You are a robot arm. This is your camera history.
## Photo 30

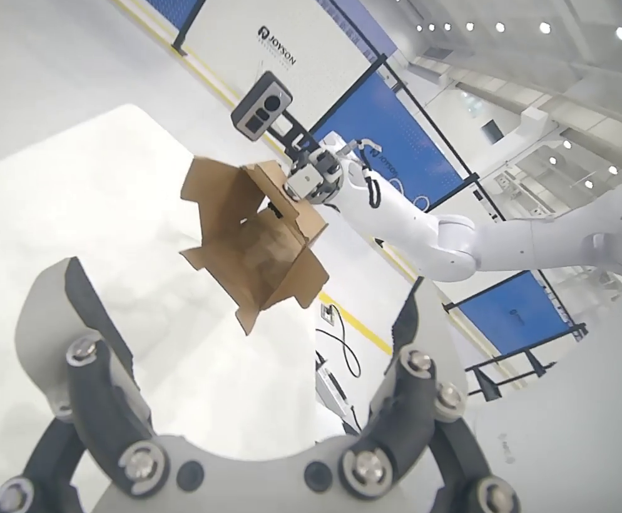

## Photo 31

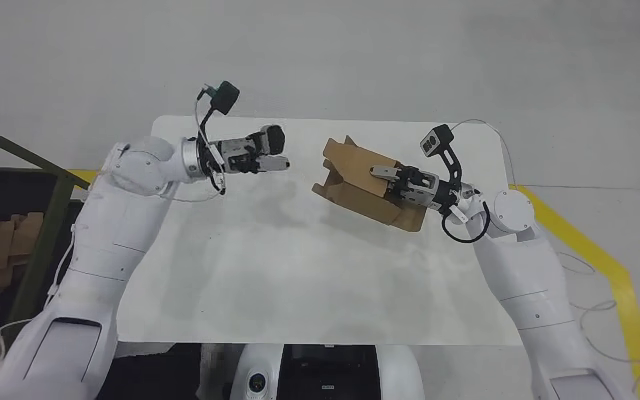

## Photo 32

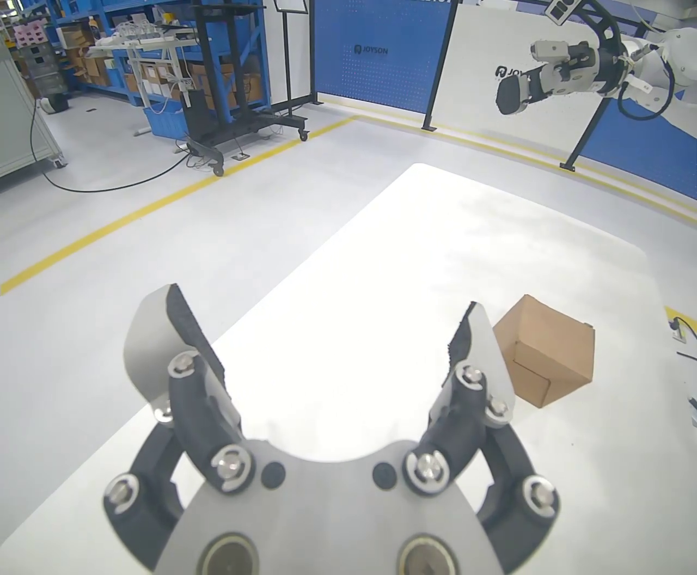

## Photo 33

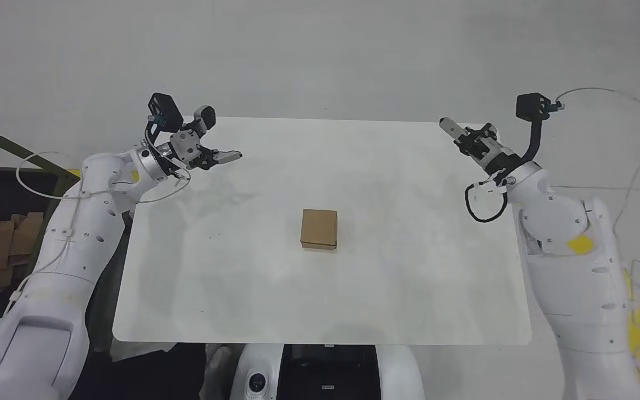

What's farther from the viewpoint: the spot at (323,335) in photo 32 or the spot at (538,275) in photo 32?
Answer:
the spot at (538,275) in photo 32
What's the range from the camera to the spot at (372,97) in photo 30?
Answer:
277 centimetres
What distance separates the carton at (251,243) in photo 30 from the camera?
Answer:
31 centimetres
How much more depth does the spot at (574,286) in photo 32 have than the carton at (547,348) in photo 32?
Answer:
18 centimetres
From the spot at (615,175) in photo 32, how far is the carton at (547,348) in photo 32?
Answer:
326 centimetres
